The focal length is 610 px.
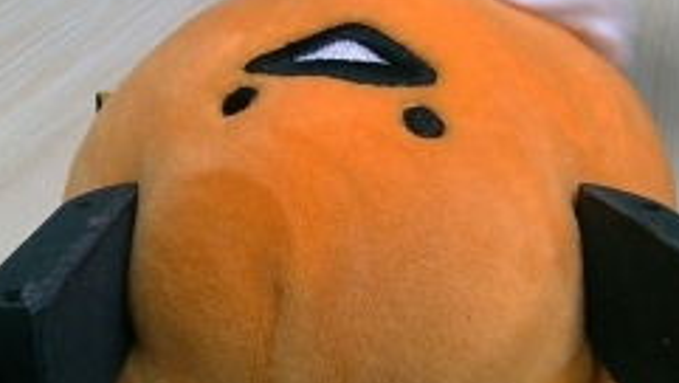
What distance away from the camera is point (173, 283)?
76mm

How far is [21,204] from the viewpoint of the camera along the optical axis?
0.625ft

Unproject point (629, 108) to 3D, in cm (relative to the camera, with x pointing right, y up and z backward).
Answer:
(4.8, 1.4, -10.5)

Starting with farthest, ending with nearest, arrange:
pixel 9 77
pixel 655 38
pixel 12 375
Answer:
pixel 655 38 > pixel 9 77 > pixel 12 375

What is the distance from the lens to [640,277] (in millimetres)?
78

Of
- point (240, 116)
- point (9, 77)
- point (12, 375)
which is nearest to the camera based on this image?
point (12, 375)

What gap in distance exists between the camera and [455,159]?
79mm

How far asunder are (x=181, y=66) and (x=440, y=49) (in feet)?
0.13

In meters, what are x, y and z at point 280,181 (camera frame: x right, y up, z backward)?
(-0.007, 0.001, -0.076)

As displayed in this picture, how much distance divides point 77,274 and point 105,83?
7.48 inches

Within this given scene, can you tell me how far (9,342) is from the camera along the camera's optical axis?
59mm

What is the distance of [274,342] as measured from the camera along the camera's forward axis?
72 mm

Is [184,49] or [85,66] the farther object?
[85,66]

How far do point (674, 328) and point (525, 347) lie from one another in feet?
0.06

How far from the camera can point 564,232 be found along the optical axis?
0.08 m

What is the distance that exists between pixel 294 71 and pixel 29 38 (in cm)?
21.3

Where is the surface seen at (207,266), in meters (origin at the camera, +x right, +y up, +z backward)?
(-0.017, -0.009, -0.075)

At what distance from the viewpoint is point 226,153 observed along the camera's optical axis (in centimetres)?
7.9

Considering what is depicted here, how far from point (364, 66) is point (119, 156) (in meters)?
0.04

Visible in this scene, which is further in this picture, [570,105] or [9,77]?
[9,77]

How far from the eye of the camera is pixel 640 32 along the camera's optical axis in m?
0.32

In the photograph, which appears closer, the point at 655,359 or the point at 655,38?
the point at 655,359
